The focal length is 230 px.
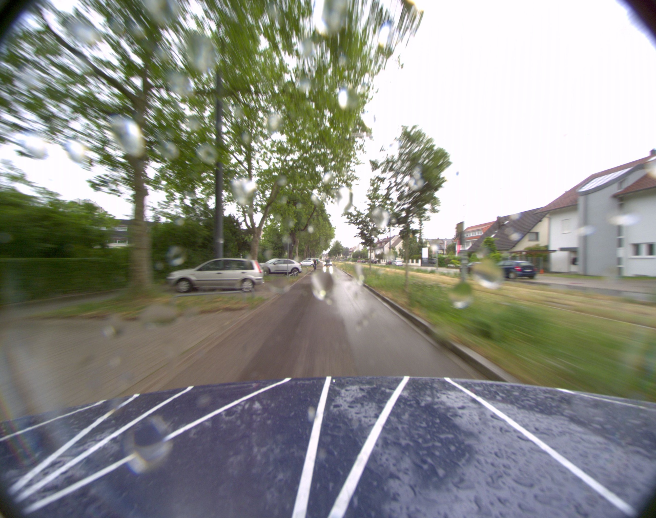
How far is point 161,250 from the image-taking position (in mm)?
13196

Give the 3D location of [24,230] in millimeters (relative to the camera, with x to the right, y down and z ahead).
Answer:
(-11307, -1165, 8554)

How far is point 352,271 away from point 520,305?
15520 millimetres

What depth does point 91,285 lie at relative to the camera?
9.08 m

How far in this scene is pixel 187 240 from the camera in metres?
14.9

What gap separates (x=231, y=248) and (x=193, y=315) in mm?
17055

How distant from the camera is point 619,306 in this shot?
7.90m

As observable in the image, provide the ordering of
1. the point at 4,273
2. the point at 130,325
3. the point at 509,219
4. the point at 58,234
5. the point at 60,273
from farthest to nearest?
the point at 509,219, the point at 58,234, the point at 60,273, the point at 4,273, the point at 130,325

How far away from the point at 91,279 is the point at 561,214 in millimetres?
38147

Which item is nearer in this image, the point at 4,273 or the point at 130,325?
the point at 130,325

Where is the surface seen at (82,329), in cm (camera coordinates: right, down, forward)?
(-555, 152, 518)

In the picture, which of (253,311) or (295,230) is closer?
(253,311)

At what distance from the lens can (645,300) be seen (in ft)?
25.9

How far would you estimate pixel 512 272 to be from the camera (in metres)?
19.6

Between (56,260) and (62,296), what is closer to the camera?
(62,296)

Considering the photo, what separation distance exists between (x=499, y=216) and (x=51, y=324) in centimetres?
4793

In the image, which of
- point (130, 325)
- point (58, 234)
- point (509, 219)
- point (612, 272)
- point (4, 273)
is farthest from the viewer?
point (509, 219)

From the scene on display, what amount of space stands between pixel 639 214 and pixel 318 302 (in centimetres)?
2764

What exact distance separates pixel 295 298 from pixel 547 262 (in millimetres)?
34115

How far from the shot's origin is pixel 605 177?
21133 mm

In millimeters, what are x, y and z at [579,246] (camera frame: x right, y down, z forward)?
(23532, -1447, 21634)

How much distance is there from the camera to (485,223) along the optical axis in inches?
2825

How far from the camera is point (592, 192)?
2046cm
